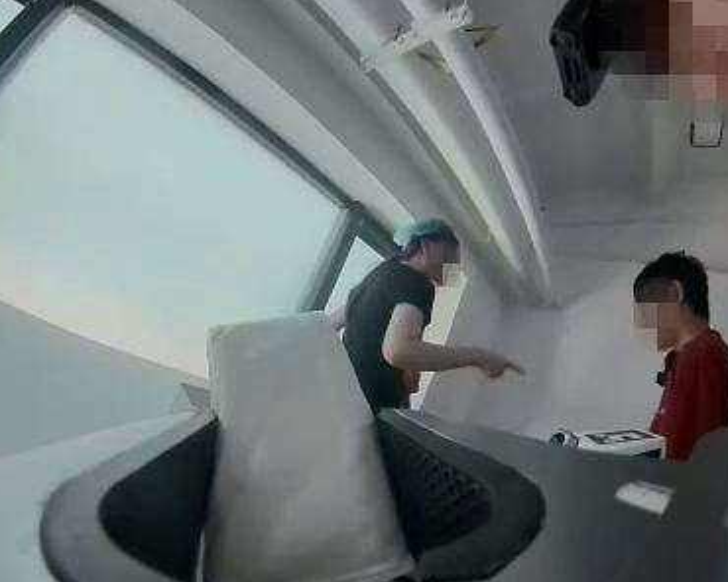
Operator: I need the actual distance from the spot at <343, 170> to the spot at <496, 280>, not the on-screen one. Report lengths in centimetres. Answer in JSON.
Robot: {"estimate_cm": 178.5}
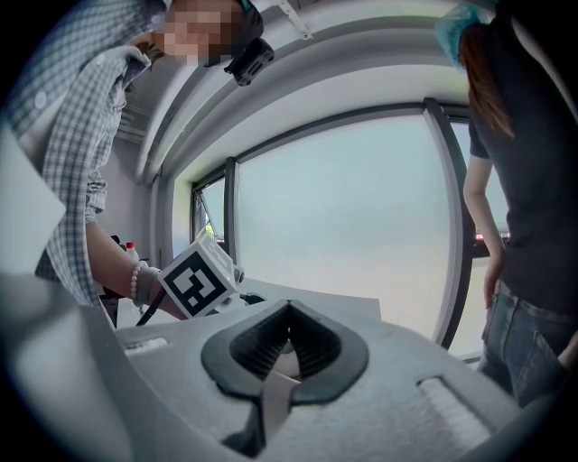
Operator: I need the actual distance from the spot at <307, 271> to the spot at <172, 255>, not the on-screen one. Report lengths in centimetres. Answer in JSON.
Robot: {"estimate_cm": 174.3}
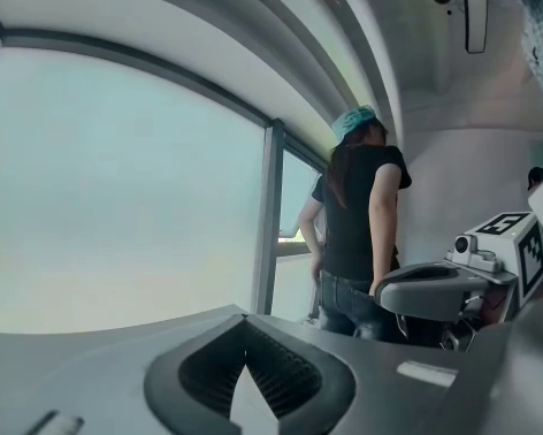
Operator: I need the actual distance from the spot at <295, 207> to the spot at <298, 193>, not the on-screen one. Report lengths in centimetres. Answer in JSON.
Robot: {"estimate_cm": 14.2}
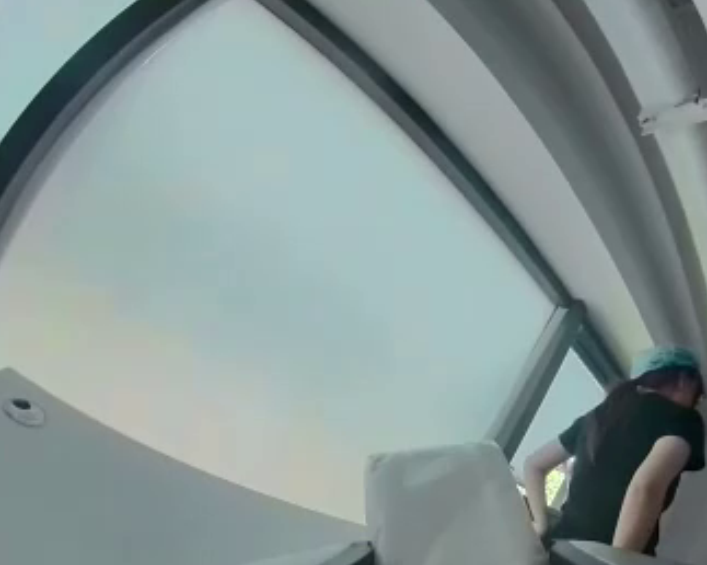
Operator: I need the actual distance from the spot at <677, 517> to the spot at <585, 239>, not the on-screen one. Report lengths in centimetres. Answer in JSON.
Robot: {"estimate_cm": 242.5}
